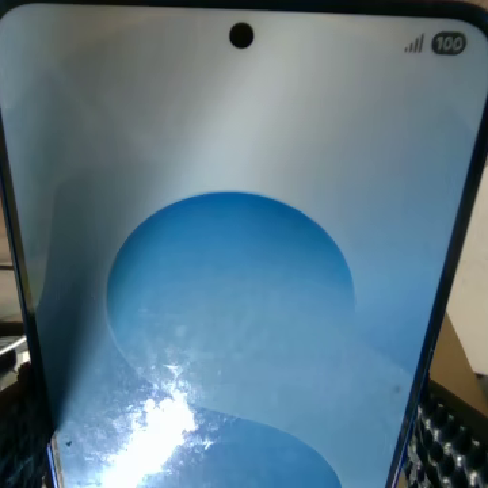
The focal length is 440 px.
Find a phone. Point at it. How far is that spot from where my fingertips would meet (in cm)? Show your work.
Where the fingertips would meet: pixel (224, 400), depth ≈ 9.5 cm
Phone: pixel (241, 140), depth ≈ 6.7 cm
Forward = object depth - fingertip depth = 6.7 - 9.5 = -2.8 cm
Right of the fingertips ≈ 0.3 cm
Down from the fingertips ≈ -4.9 cm
Distance = sqrt(forward^2 + right^2 + down^2) = sqrt((-2.8)^2 + 0.3^2 + (-4.9)^2) = 5.7 cm
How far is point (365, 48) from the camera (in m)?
0.06
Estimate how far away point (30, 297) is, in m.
0.08
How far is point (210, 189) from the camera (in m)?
0.07
